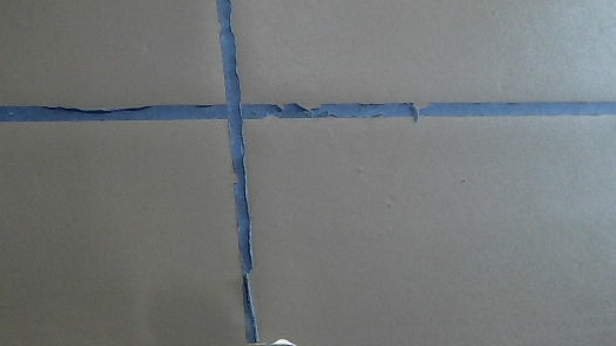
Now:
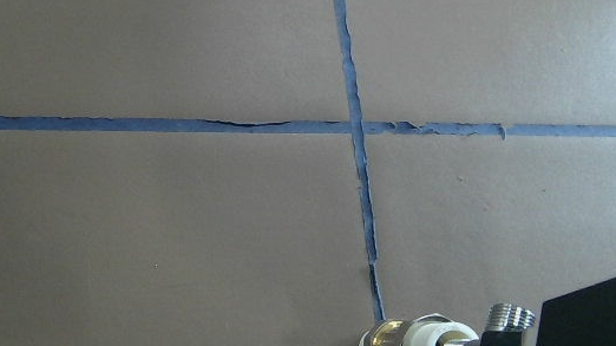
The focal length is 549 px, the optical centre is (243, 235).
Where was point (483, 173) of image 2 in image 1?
[388, 162]
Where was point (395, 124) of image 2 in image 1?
[282, 107]
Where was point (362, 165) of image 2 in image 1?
[239, 157]
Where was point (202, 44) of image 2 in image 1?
[44, 15]
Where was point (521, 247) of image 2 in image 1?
[431, 250]
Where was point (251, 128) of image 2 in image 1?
[103, 115]
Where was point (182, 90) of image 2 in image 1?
[17, 71]
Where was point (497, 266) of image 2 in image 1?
[401, 273]
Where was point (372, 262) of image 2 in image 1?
[245, 273]
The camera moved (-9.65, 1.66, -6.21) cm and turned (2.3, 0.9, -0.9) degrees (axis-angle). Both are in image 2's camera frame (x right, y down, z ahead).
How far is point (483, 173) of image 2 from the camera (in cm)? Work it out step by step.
Same point in image 1: (388, 162)
Lens distortion: small
Corrected for the turn = (388, 162) rotated by (-2.3, -0.9, 0.9) degrees = (379, 187)
Parallax in x = 379 - 483 = -104 px
Pixels from centre = 379 - 243 = 136 px
Depth = (focal length * move right - pixels from centre * move ahead) / parallax = (549 * (-9.65) - 136 * (-6.21)) / (-104) = (-5297.85 - (-844.56)) / (-104) = -4453.29 / (-104) = 42.8 cm
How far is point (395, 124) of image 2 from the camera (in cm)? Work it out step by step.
Same point in image 1: (282, 107)
Lens distortion: small
Corrected for the turn = (282, 107) rotated by (-2.3, -0.9, 0.9) degrees = (275, 131)
Parallax in x = 275 - 395 = -120 px
Pixels from centre = 275 - 243 = 32 px
Depth = (focal length * move right - pixels from centre * move ahead) / parallax = (549 * (-9.65) - 32 * (-6.21)) / (-120) = (-5297.85 - (-198.72)) / (-120) = -5099.13 / (-120) = 42.5 cm
